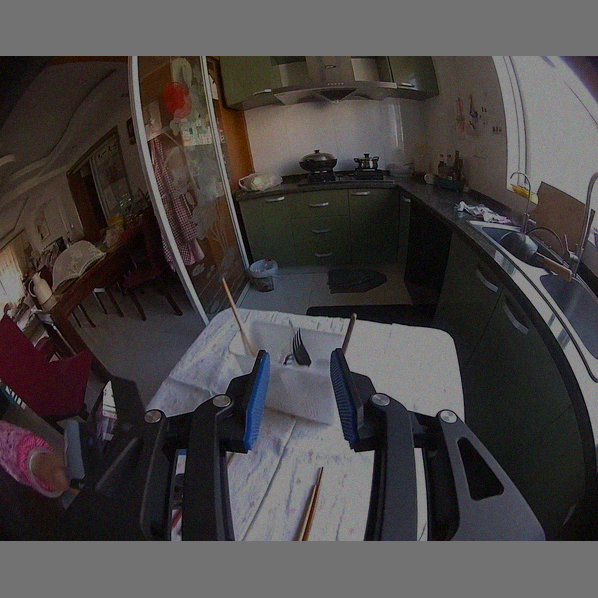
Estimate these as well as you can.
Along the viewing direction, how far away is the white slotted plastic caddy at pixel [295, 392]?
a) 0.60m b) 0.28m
b
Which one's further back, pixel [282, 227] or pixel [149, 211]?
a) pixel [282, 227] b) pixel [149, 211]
a
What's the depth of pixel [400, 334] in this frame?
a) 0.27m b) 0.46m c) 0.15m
b
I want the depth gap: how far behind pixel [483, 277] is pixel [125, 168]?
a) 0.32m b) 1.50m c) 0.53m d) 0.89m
b
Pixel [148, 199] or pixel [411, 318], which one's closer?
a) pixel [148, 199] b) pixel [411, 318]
b
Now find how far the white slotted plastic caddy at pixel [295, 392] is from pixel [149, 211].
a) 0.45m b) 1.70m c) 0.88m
b
